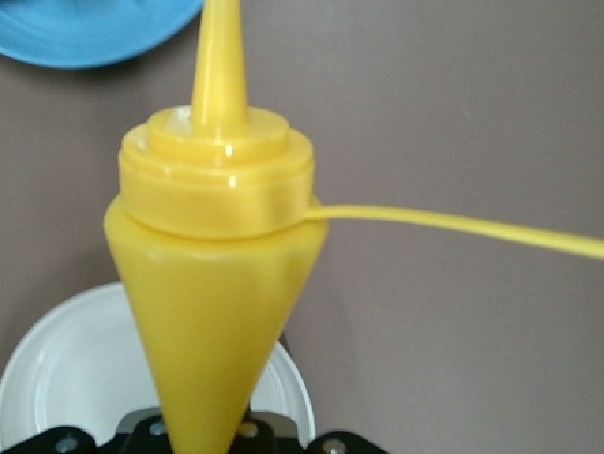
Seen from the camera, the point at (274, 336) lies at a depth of 106 millimeters.
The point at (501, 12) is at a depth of 313 millimeters.
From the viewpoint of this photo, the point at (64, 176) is 313 millimeters away.
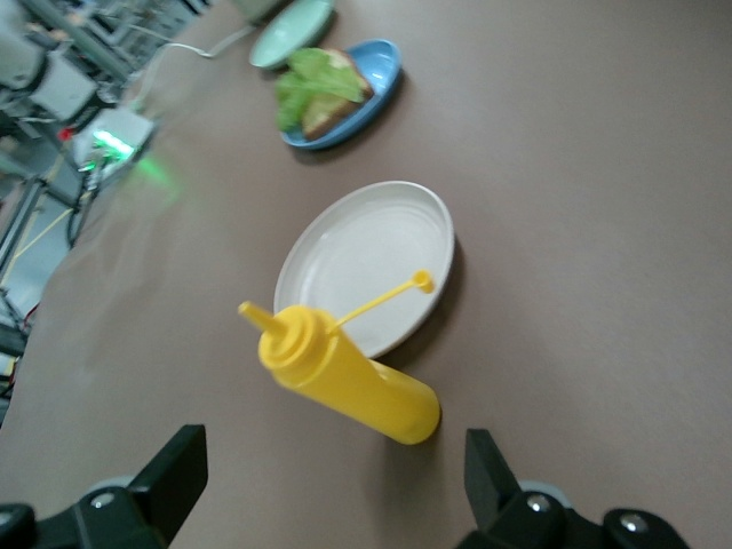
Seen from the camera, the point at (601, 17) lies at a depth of 438 millimeters.
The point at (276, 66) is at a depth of 836 millimeters.
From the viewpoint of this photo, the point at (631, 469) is 246 millimeters away.
